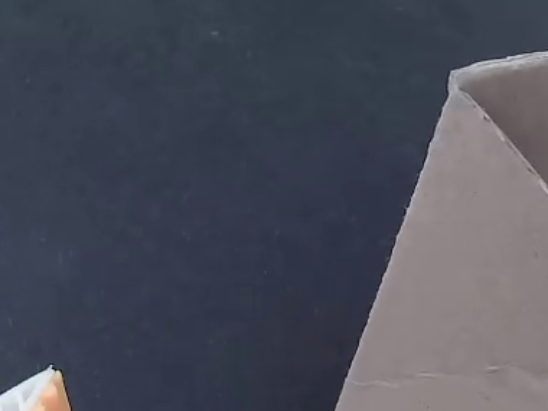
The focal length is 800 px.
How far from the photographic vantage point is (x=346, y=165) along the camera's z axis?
0.34 meters

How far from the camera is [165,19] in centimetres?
35.3

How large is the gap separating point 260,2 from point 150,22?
2.19 inches

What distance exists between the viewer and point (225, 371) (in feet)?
0.96

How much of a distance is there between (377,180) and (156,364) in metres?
0.13

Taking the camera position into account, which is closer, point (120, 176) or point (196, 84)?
point (120, 176)

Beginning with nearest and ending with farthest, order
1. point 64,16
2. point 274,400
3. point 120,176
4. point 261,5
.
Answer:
1. point 274,400
2. point 120,176
3. point 64,16
4. point 261,5

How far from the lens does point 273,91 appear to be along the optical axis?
0.35 m

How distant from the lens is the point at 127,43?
343mm

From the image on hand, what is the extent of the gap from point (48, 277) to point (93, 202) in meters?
0.04

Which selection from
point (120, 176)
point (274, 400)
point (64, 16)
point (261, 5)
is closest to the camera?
point (274, 400)

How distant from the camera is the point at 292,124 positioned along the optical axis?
34.6cm

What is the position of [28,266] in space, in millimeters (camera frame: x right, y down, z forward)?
(-96, 22, 290)

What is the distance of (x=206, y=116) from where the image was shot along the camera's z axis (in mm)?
337

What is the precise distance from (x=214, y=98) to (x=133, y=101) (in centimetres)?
3.6

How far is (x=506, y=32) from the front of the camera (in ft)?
1.34

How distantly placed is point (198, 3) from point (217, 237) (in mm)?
119

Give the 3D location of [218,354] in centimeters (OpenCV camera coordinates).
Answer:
(-2.2, 5.5, 29.6)

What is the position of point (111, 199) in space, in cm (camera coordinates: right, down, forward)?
(-6.5, -0.3, 31.1)

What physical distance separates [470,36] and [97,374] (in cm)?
25.3

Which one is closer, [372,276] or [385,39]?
[372,276]

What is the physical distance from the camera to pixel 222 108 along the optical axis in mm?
341

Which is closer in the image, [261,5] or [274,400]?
[274,400]
